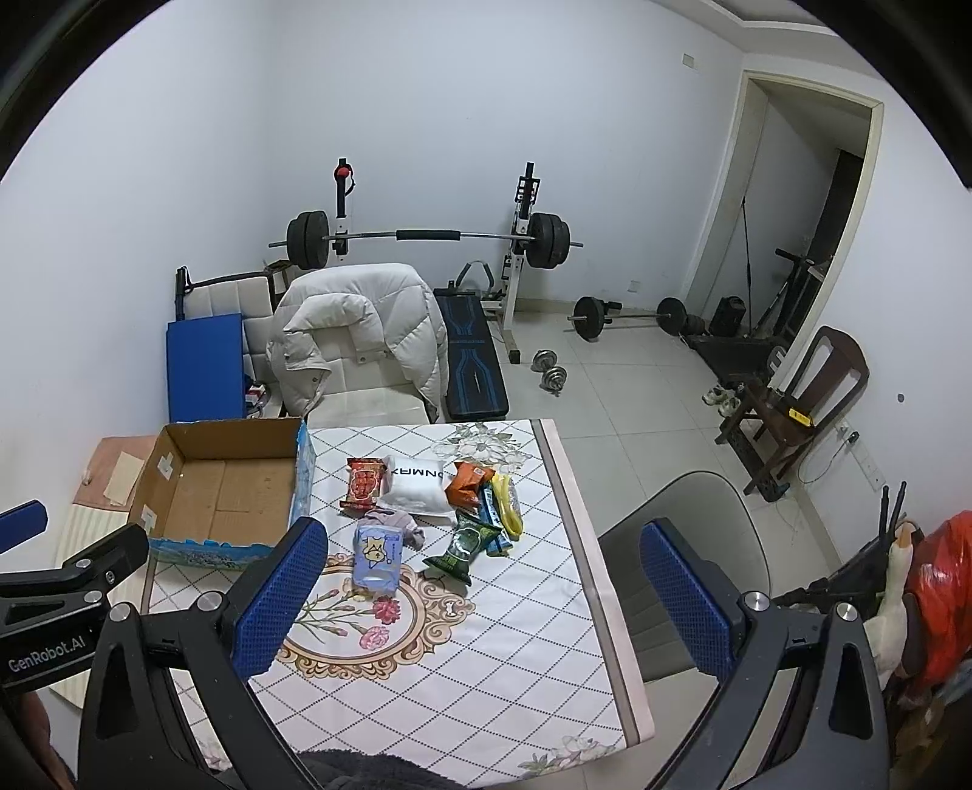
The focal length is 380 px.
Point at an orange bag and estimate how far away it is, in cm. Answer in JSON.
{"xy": [468, 484], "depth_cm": 66.6}
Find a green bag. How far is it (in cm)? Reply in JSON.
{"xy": [466, 544], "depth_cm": 58.5}
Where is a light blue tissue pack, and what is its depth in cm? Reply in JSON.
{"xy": [378, 558], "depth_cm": 54.7}
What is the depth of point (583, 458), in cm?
176.7
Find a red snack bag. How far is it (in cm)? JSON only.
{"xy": [364, 481], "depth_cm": 65.8}
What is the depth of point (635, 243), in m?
2.438
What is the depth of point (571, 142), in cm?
185.7
